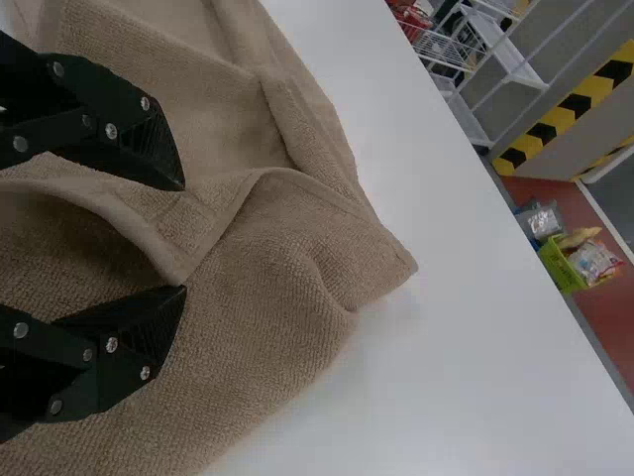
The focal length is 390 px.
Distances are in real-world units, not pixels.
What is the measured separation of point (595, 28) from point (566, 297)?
123.4cm

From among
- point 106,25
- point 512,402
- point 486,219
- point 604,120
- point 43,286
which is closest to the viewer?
point 43,286

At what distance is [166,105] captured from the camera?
0.265 m

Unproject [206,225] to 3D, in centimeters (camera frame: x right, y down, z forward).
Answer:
(-6.7, -0.6, 22.8)

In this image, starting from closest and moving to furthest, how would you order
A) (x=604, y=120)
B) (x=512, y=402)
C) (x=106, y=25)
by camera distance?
1. (x=106, y=25)
2. (x=512, y=402)
3. (x=604, y=120)

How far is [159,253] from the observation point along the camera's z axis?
0.666 feet

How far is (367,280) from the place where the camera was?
0.792 ft

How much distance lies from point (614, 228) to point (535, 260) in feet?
8.918

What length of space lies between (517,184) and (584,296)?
2.285 feet

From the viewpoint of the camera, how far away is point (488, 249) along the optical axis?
0.362 metres

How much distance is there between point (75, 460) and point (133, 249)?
9.8cm

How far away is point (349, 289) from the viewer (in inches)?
9.19

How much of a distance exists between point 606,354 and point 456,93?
4.589 ft

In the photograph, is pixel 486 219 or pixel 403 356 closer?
pixel 403 356

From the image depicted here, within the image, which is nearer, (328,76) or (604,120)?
(328,76)

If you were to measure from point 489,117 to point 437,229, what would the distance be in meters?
2.129

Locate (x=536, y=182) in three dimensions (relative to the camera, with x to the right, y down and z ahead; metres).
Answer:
(1.302, -0.320, 2.350)

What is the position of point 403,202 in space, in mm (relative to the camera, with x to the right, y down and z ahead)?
(73, -29, 347)

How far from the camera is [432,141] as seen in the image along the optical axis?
422mm

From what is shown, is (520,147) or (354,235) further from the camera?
(520,147)

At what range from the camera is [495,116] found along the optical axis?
2.156 m

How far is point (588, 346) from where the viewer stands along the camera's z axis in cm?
34.4

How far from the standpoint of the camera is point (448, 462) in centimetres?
23.3
